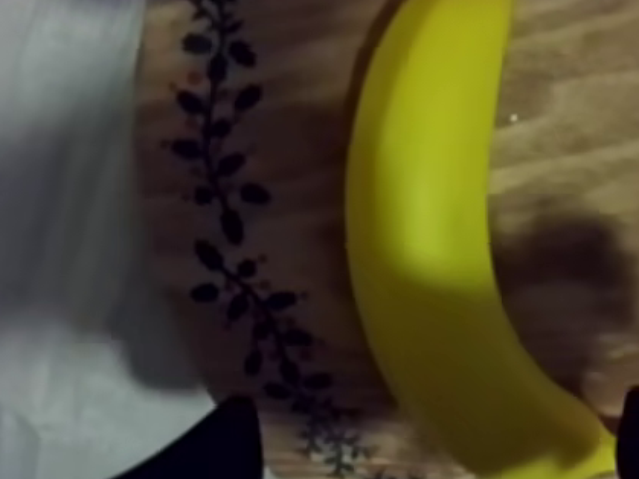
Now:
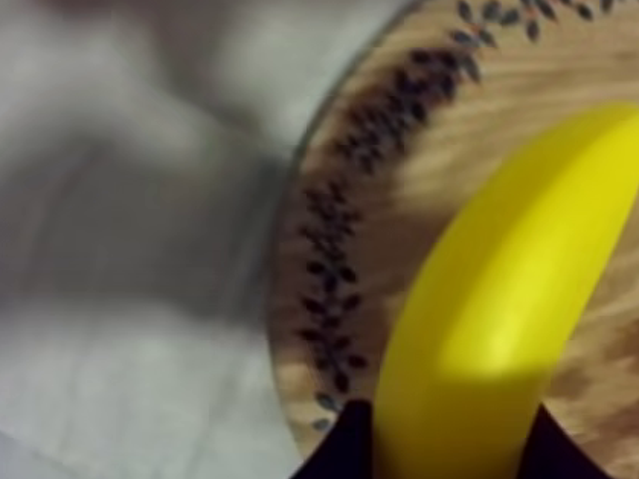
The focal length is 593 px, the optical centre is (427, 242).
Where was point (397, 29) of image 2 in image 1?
out of view
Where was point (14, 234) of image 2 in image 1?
out of view
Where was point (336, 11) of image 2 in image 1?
out of view
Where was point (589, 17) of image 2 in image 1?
out of view
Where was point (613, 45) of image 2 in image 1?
out of view
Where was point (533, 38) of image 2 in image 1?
out of view
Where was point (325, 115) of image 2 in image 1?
out of view
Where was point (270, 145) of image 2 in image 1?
out of view
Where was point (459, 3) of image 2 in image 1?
out of view
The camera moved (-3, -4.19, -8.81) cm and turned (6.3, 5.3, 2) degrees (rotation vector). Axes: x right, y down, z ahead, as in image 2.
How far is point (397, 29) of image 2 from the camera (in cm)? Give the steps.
Match in image 1: out of view, so can't triangulate
Estimated depth ≈ 21.4 cm
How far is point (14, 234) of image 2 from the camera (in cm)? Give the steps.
Match in image 1: out of view, so can't triangulate
Estimated depth ≈ 20.7 cm
